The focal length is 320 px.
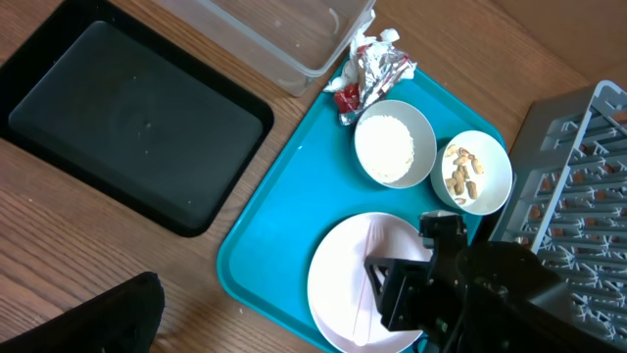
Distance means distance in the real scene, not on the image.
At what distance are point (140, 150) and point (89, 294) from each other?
0.566 ft

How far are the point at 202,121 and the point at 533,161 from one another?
48.2 centimetres

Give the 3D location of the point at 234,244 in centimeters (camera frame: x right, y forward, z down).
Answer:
(-10.0, 39.7, 8.4)

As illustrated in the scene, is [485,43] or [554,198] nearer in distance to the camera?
[554,198]

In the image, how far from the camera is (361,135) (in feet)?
1.465

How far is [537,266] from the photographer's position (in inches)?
8.87

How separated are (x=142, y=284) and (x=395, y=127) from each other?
1.387 feet

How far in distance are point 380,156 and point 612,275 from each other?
1.464ft

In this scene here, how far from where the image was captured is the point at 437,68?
51.6 cm

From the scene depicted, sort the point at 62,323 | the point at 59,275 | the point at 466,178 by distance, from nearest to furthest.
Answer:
the point at 62,323 < the point at 59,275 < the point at 466,178

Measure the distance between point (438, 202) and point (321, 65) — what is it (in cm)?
26.5

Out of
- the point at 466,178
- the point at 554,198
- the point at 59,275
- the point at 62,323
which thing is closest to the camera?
the point at 62,323

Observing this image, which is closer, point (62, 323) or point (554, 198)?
point (62, 323)

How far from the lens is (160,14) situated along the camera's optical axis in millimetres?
415

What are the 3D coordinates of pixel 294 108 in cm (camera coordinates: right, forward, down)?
(-2.8, 44.5, -9.6)

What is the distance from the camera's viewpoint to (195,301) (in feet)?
1.248

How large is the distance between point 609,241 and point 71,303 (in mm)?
783

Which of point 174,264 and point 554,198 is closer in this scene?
point 174,264

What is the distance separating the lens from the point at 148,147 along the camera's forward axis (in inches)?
15.33

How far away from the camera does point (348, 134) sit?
0.457 metres

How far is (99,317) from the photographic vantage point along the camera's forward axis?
0.068 meters

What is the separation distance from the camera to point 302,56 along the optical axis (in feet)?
1.500

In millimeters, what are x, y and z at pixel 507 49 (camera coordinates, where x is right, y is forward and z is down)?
(344, 560, -227)
